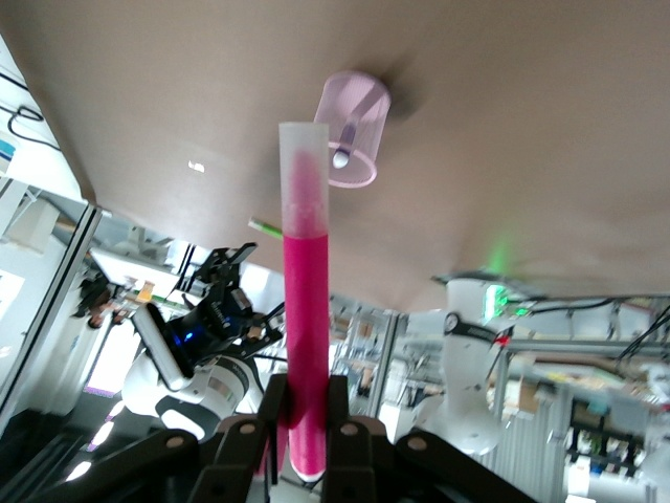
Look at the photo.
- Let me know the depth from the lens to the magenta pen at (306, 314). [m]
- 0.129 m.
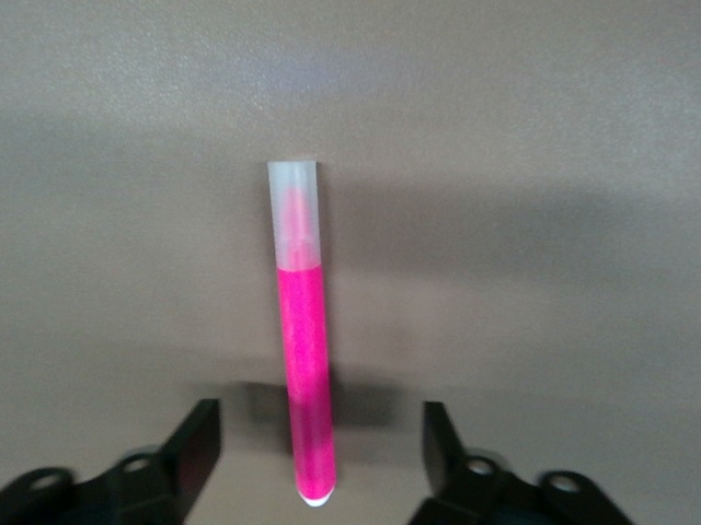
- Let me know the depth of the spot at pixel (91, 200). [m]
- 0.140 m.
